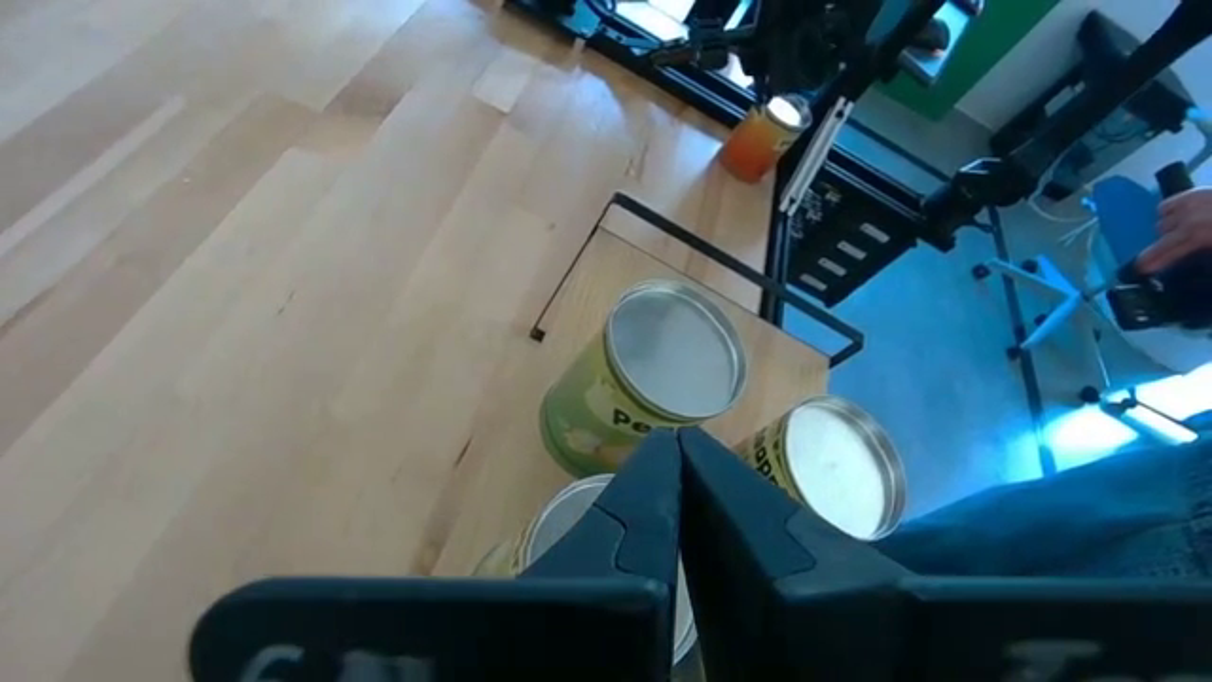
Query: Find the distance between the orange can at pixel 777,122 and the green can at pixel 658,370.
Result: About 52.8 centimetres.
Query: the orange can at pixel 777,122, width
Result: About 5.9 centimetres.
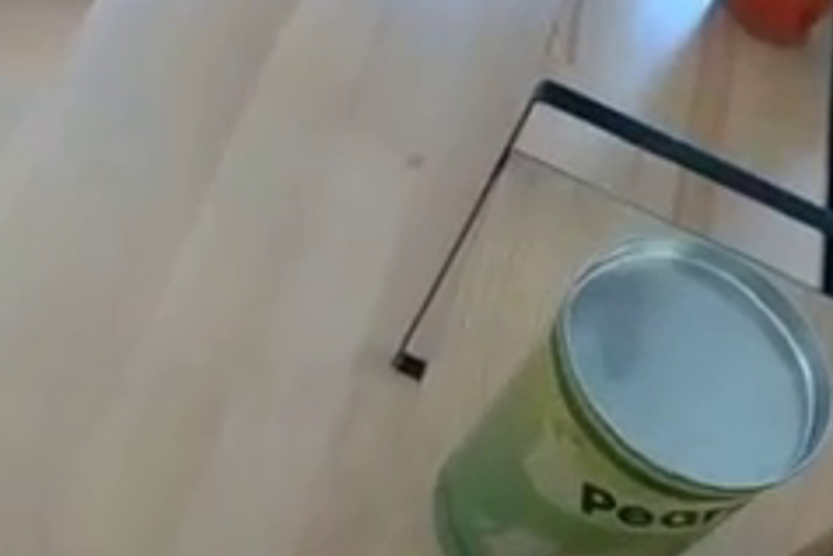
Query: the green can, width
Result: About 6.1 centimetres.
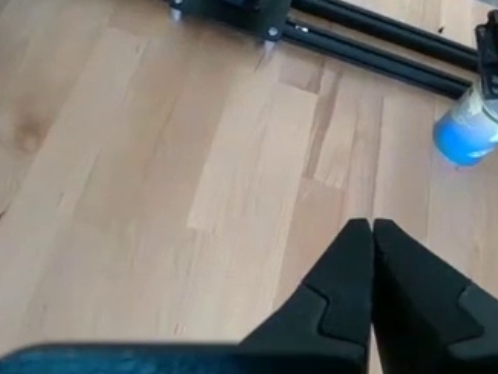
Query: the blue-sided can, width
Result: About 6.1 centimetres.
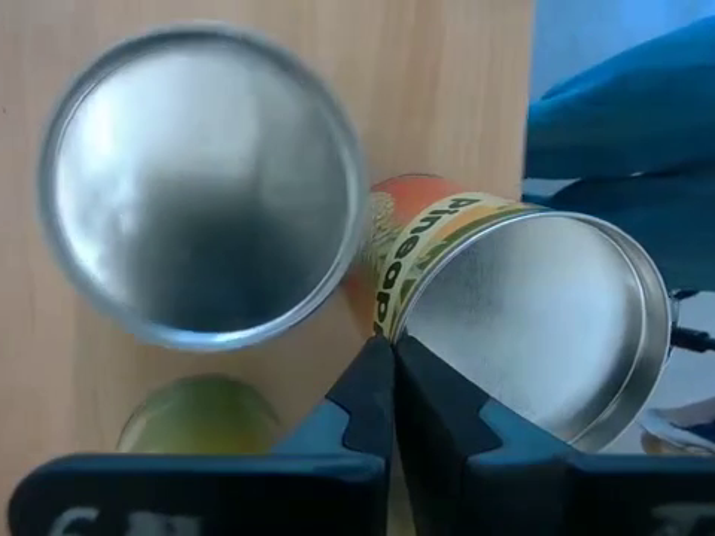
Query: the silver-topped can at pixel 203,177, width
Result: About 6.8 centimetres.
